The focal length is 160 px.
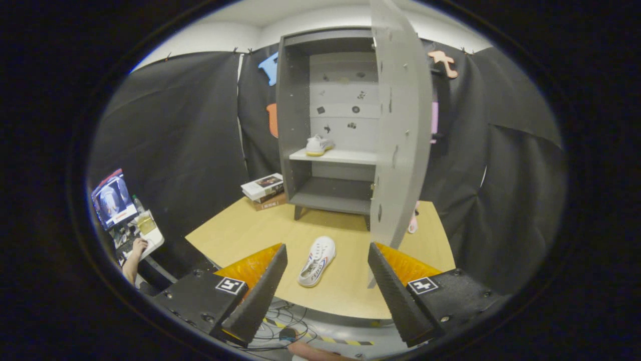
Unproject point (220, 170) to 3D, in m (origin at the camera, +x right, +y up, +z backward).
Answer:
(-0.765, 0.099, -0.991)

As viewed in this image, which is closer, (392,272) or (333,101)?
(392,272)

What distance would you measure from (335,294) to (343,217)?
0.455 metres

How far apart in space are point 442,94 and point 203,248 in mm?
1534

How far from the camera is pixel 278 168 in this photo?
1157mm

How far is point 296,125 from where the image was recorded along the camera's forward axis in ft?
2.118

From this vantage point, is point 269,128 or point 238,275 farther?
point 269,128

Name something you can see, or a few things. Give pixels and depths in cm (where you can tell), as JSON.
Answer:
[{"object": "wooden table", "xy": [240, 230], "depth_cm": 62.9}, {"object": "monitor", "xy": [113, 199]}, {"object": "grey shoe cabinet", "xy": [293, 125], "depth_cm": 62.3}]

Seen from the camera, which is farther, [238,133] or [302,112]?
[238,133]

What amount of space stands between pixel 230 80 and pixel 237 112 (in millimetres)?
320

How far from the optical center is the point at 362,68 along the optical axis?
572 millimetres

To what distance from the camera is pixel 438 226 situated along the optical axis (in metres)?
0.645

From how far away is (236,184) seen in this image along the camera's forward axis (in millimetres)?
1132

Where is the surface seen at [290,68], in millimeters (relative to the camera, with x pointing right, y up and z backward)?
(-148, 554, -499)

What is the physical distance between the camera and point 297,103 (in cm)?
62.2

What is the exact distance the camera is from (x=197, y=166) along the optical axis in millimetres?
822

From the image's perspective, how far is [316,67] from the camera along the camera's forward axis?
622mm

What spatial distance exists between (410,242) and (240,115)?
4.629 ft
